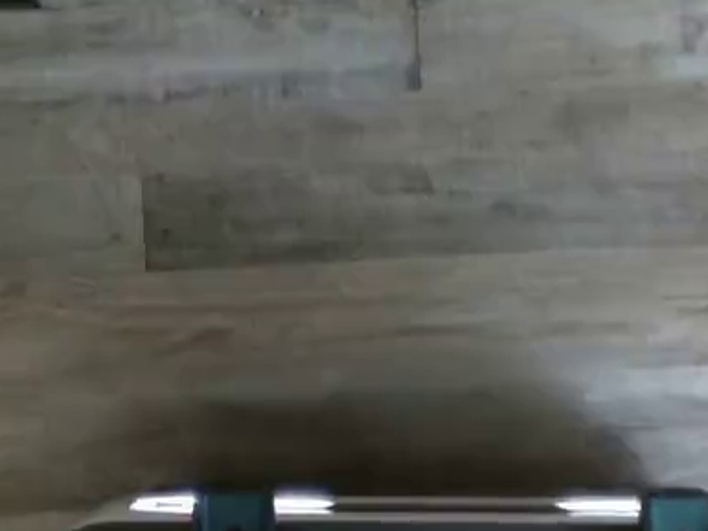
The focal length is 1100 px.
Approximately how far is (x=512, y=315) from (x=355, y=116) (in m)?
0.214

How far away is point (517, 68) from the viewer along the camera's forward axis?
37.05 inches

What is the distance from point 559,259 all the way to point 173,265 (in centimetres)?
32.6

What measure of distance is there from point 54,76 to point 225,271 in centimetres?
22.1

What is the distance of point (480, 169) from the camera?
93.6 cm

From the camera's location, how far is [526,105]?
0.939 meters

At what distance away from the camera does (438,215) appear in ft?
3.064

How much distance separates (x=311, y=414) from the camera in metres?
0.929

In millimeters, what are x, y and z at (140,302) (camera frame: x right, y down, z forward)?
(-180, 31, 939)

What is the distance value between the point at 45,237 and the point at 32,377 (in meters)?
0.118

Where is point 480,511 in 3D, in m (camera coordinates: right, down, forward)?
(0.073, 0.141, 0.633)

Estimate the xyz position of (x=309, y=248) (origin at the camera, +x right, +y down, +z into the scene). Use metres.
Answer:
(-0.037, -0.014, 0.935)

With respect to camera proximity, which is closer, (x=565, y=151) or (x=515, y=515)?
(x=515, y=515)

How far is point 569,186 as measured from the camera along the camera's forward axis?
3.063 ft

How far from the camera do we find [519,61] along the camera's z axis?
94.1 cm

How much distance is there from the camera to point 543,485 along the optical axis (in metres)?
0.921

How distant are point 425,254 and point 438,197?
0.050m

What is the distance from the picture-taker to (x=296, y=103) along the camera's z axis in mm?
943

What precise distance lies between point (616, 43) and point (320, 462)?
433 millimetres

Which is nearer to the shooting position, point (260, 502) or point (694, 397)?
point (260, 502)
